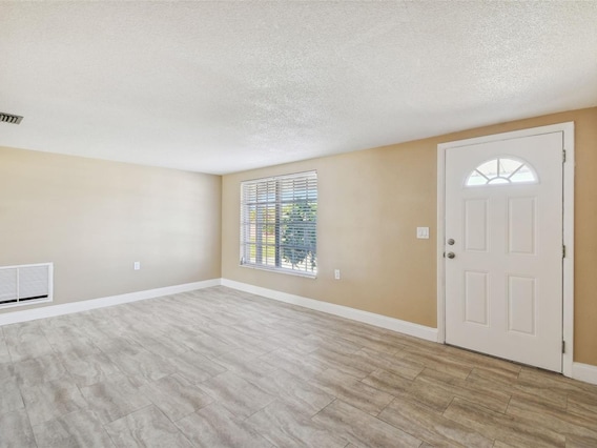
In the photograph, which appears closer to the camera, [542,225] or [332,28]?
[332,28]

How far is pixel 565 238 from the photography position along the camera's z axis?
2535 mm

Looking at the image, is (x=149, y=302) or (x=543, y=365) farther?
(x=149, y=302)

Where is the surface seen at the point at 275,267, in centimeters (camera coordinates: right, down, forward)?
(-40, 77, 521)

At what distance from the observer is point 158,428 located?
1.94 metres

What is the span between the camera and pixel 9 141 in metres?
3.63

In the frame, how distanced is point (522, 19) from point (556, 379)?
2.79 meters

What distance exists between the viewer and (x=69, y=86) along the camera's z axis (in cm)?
218

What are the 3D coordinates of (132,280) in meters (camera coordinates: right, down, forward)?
(-2.76, 0.94, 4.95)

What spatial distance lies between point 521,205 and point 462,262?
77cm

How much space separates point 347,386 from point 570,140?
286 centimetres

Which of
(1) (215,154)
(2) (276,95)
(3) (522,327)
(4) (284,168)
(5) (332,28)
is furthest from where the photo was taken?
(4) (284,168)

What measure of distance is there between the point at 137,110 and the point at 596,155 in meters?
3.96

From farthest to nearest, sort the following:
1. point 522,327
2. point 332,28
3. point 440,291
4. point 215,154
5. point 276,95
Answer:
point 215,154
point 440,291
point 522,327
point 276,95
point 332,28

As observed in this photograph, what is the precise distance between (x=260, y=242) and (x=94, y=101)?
351 cm

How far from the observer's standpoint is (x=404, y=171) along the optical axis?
3.56 m

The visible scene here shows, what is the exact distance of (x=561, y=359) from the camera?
254cm

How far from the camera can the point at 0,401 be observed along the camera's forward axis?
2225 mm

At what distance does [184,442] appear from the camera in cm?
182

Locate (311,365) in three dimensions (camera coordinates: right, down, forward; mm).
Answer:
(126, 1328, 2756)

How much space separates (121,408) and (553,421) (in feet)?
9.93

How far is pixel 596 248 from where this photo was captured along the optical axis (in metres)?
2.42

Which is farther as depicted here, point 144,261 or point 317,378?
point 144,261
